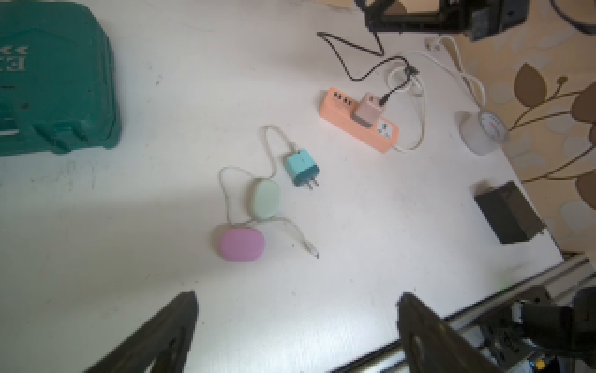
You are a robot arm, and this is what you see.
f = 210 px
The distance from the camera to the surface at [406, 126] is 46.3 cm.
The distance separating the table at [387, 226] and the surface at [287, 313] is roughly 21.2 cm.
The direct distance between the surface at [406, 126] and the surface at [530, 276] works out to 37.1 cm.
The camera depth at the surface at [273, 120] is 37.1 cm.
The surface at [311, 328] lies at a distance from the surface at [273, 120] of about 30.7 cm.
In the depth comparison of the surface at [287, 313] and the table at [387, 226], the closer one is the surface at [287, 313].
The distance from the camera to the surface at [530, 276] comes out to 41.4 cm.
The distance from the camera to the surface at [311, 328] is 27.3 cm.
